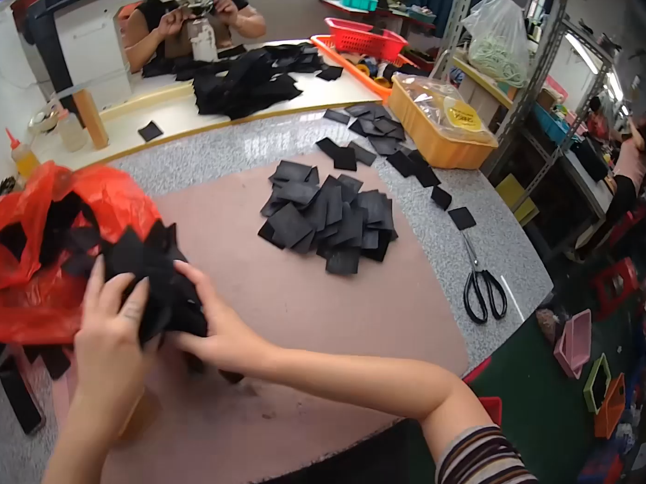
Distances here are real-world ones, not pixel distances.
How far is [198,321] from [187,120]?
53.8 cm

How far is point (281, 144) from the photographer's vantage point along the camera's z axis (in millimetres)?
604

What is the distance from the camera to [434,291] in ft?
1.585

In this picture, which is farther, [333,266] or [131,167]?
[131,167]

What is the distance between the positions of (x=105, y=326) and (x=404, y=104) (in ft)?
2.539

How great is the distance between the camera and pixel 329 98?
0.722 meters

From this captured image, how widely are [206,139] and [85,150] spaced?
1.156 feet

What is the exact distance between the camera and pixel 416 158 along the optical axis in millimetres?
652

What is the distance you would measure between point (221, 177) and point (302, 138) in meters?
0.213

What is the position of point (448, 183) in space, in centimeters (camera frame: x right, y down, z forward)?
(31.2, -14.2, 64.0)

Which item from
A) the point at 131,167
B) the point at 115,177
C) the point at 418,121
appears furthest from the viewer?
the point at 418,121

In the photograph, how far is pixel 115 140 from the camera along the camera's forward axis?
1.720ft

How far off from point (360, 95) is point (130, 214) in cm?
69.7

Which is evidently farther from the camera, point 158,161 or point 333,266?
point 158,161

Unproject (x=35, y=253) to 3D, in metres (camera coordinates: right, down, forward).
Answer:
(-0.449, 0.016, 0.275)

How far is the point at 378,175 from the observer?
1.970ft

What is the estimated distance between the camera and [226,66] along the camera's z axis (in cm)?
70.8

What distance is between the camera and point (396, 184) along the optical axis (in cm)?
60.2

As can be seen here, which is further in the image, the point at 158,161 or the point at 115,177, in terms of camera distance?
the point at 158,161

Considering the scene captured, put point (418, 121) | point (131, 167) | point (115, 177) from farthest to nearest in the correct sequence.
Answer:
1. point (418, 121)
2. point (131, 167)
3. point (115, 177)

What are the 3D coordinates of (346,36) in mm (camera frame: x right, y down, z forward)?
(121, -752, 845)

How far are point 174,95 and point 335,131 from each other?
441 millimetres

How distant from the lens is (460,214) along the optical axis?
1.954 ft
